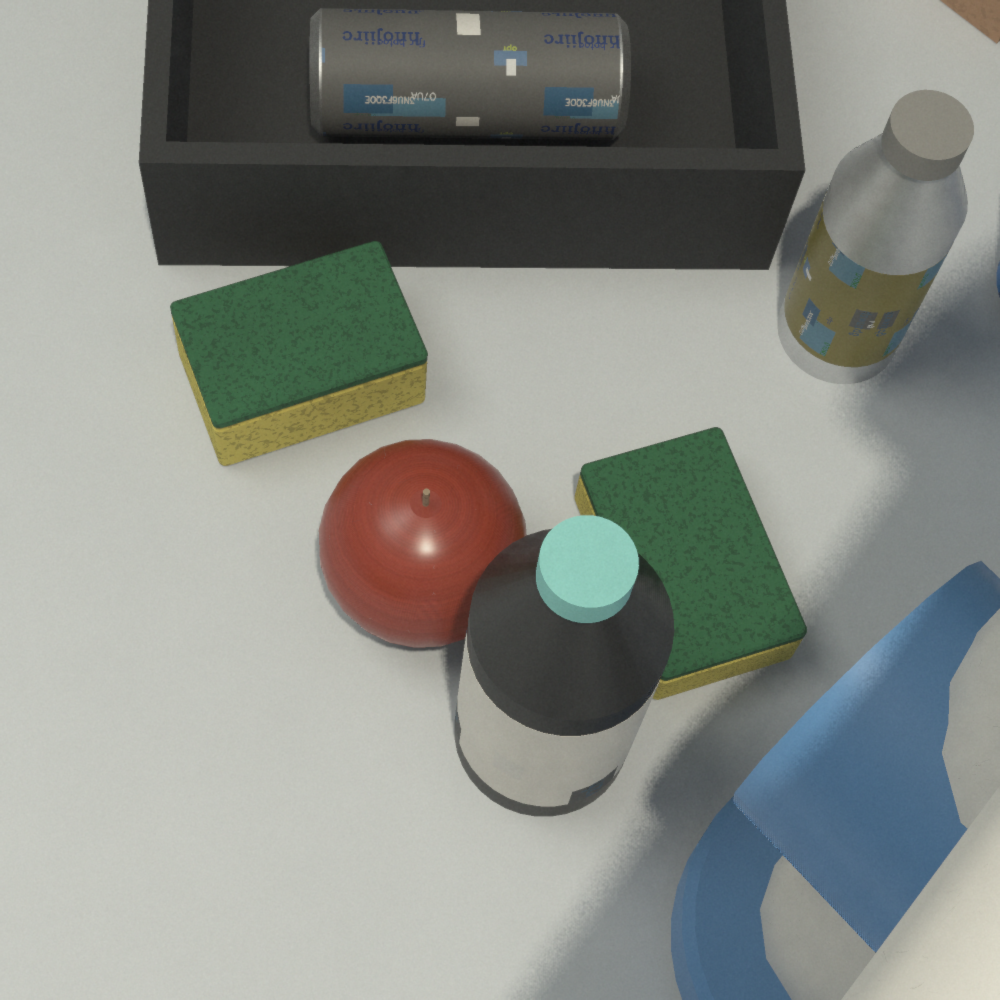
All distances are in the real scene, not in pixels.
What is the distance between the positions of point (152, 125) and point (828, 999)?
409 mm

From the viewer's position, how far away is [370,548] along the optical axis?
0.674 meters

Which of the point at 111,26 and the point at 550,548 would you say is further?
the point at 111,26

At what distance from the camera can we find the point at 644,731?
0.721 metres

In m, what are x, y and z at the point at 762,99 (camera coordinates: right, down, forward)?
(0.108, -0.165, 0.776)

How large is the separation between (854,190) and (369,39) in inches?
8.54

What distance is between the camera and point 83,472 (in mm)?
751

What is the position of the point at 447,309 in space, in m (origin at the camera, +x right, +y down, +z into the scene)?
(-0.022, -0.080, 0.792)

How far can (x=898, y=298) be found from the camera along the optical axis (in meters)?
0.727

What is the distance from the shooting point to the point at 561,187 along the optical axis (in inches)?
29.45

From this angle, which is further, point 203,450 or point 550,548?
point 203,450

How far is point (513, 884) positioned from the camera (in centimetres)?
69.4

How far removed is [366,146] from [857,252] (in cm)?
19.3

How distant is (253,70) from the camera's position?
83.3 centimetres

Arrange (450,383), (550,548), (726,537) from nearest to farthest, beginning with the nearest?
(550,548) → (726,537) → (450,383)

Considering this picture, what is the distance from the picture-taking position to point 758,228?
780 millimetres

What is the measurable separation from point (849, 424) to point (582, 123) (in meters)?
0.169
